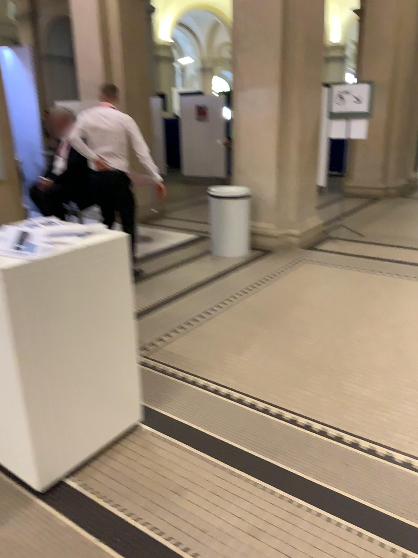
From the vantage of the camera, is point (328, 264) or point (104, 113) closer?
point (104, 113)

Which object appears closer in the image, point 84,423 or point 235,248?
point 84,423

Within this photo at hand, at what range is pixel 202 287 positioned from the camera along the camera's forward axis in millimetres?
4219

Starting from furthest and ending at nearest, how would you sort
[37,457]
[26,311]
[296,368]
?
[296,368], [37,457], [26,311]

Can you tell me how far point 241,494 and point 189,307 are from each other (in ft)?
6.62

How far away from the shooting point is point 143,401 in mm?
2574

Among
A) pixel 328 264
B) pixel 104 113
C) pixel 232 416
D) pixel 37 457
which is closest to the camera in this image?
pixel 37 457

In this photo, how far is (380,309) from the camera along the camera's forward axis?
12.1 feet

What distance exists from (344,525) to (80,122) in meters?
3.67

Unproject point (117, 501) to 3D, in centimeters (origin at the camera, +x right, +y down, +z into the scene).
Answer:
(-37, 90, 188)

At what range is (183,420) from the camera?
93.7 inches

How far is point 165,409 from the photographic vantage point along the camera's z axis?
8.14 feet

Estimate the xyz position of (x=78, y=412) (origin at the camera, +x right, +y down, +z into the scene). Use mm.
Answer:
(-571, 584, 2020)

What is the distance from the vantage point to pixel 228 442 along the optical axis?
7.24 ft

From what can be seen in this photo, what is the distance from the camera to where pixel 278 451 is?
2.15 metres

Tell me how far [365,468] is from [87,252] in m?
1.52

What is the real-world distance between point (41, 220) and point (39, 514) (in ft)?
4.02

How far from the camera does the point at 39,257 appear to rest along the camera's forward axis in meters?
1.70

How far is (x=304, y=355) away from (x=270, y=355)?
0.22 meters

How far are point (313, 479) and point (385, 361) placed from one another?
46.5 inches

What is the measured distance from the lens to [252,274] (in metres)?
4.53

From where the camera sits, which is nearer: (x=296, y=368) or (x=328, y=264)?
(x=296, y=368)

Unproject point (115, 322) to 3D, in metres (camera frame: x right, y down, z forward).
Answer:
(-0.43, 0.20, 2.11)
